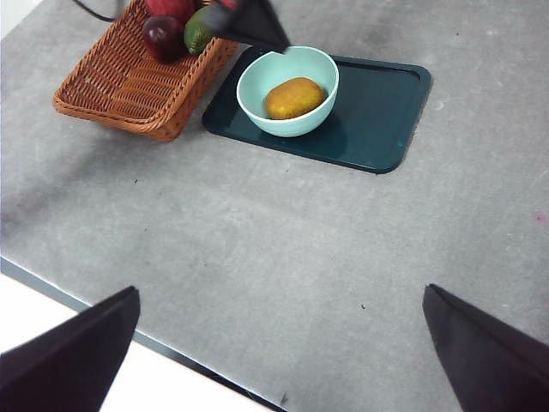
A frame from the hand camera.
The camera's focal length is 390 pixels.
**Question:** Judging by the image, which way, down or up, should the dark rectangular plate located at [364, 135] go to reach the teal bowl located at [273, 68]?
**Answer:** up

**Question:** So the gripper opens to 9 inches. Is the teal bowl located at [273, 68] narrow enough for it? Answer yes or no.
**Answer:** yes

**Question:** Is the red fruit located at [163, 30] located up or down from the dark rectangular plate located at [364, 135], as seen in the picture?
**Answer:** up

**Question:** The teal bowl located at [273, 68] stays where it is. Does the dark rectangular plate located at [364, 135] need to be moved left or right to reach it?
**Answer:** left

